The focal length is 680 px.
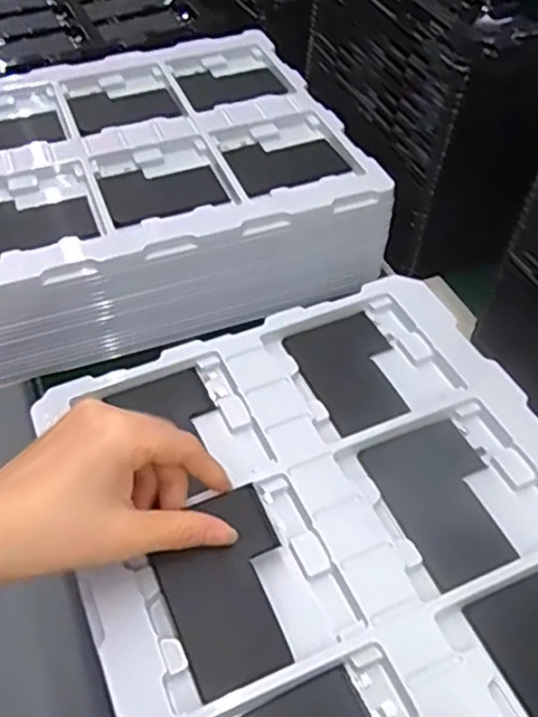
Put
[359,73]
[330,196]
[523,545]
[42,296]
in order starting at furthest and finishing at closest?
[359,73], [330,196], [42,296], [523,545]

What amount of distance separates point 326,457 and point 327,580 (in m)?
0.070

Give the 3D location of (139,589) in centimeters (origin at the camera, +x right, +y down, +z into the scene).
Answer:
(-6.5, 11.6, 34.0)

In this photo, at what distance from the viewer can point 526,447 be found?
402 mm

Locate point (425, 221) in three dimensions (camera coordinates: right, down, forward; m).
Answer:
(0.120, -0.105, 0.533)

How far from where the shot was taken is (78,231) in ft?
1.535

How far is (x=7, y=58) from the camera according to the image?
2.161 feet

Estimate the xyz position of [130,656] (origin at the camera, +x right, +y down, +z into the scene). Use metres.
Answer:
(-0.065, 0.140, 0.320)

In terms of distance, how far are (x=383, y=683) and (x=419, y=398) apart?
165 millimetres

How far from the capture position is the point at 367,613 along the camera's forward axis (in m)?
0.337

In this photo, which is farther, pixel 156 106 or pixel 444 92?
pixel 156 106

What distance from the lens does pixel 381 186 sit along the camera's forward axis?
0.503 metres

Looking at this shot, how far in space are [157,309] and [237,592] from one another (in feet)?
0.766

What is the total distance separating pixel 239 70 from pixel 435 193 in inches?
9.45

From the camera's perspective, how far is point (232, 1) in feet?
2.295

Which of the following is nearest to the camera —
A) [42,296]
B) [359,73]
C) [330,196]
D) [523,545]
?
[523,545]

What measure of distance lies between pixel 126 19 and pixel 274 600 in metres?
0.626

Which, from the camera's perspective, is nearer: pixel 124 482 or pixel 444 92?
pixel 124 482

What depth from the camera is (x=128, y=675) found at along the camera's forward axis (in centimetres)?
31.5

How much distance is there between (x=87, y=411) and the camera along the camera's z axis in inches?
12.56

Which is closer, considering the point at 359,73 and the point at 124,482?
the point at 124,482

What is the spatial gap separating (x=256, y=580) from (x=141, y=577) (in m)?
0.060

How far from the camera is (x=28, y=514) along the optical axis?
0.300 meters
